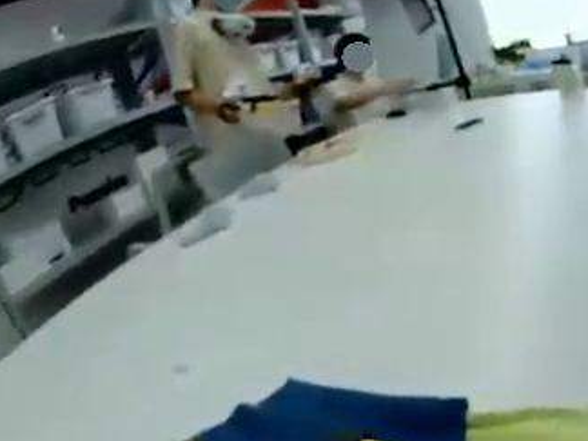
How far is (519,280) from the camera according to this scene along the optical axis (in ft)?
1.022

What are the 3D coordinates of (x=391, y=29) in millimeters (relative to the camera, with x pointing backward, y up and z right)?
(-5102, 2864, 1339)

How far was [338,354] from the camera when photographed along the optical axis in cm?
31.6

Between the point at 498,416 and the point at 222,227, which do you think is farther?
the point at 222,227

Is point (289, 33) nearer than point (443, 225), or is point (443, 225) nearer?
point (443, 225)

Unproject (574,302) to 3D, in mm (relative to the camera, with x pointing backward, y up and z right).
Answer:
(-253, -62, 231)

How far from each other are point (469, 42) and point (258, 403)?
555.1 centimetres

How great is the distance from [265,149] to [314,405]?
4.039ft

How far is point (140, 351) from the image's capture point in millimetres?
451

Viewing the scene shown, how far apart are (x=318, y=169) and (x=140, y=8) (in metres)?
2.317

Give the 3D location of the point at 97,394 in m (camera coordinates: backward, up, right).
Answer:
(-0.387, -0.198, -0.244)

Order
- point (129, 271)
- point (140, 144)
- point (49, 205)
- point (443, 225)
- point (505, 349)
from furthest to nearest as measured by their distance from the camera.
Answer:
point (140, 144)
point (49, 205)
point (129, 271)
point (443, 225)
point (505, 349)

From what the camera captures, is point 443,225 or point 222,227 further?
point 222,227

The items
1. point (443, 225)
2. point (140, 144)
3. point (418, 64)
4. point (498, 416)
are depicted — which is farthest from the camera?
point (418, 64)

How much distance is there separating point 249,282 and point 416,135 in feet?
2.672

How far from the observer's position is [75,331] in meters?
0.613

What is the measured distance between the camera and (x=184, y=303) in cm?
54.0

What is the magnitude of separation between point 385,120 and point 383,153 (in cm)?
69.2

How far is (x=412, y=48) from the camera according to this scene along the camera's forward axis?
5028 mm

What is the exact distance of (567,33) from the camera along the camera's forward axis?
3704 millimetres

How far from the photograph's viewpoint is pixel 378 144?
46.17 inches

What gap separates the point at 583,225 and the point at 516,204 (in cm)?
11.8

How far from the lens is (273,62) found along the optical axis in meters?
3.046
